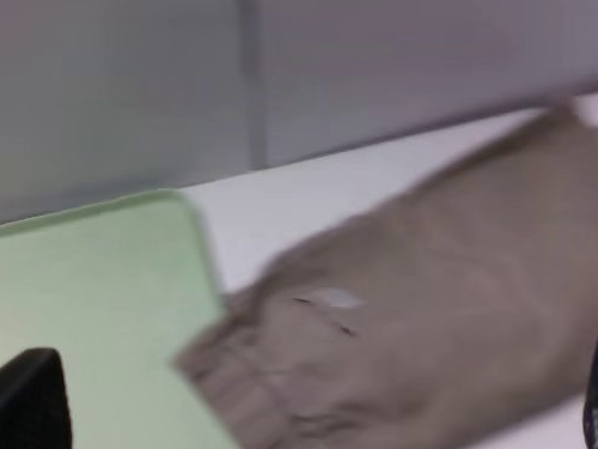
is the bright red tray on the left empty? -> The tray on the left is pale green, not red, and the part in view looks empty.
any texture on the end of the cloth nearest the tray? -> Yes, that end has a gathered, ribbed-looking band with small creases.
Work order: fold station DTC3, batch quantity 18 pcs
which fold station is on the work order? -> Fold station DTC3
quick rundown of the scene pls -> A brownish-grey piece of clothing lies on a white surface, next to a pale green tray-like item on the left. A grey panel with a vertical seam runs along the back. Dark gripper tips show at the left and right edges, and the image is a bit blurry.
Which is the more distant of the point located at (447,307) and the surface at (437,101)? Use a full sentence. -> Of the pair the point located at (447,307) and the surface at (437,101), the one farther out is the surface at (437,101).
